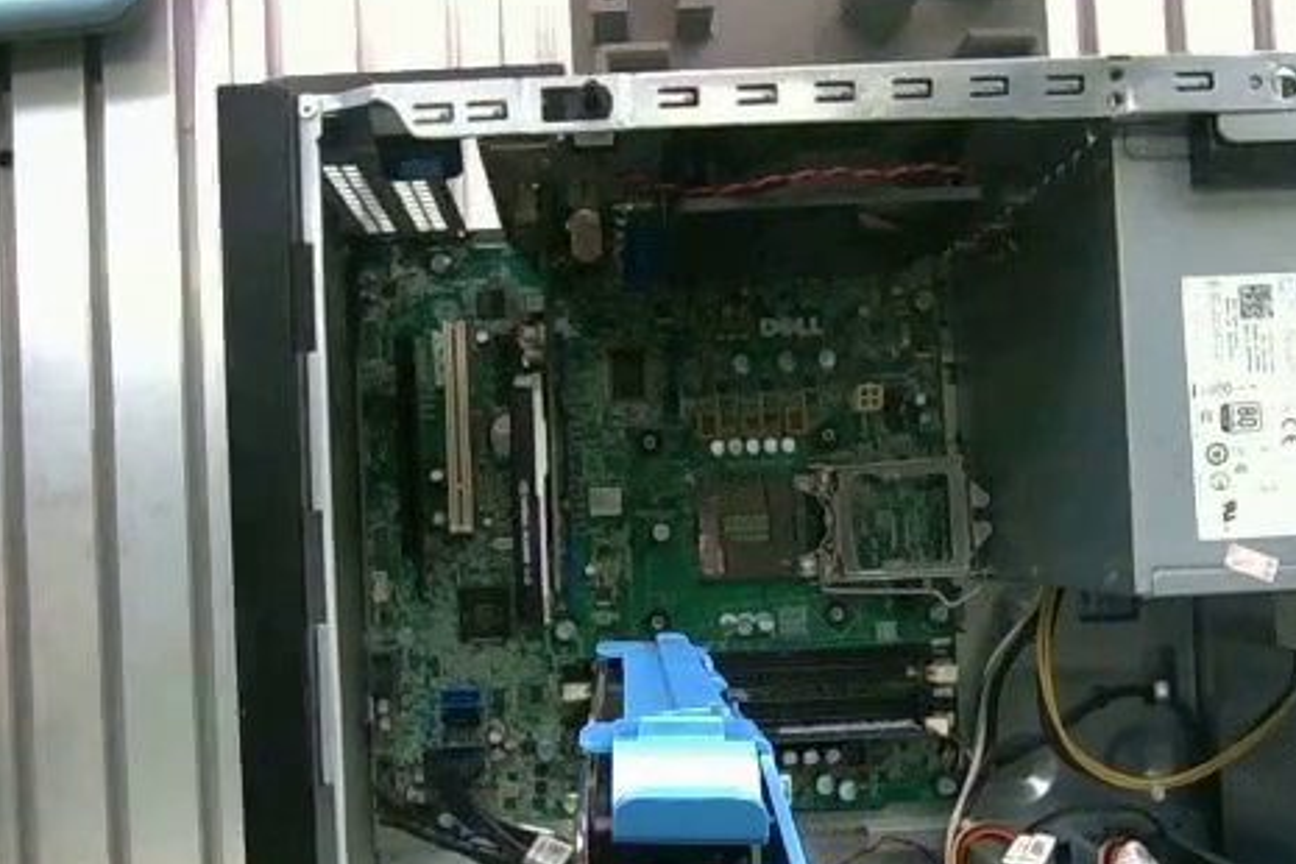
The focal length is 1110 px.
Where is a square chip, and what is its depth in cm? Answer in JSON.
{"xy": [753, 517], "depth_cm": 46.1}
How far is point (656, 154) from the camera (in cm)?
32.5
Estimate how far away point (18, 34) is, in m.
0.461
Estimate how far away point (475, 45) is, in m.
0.485
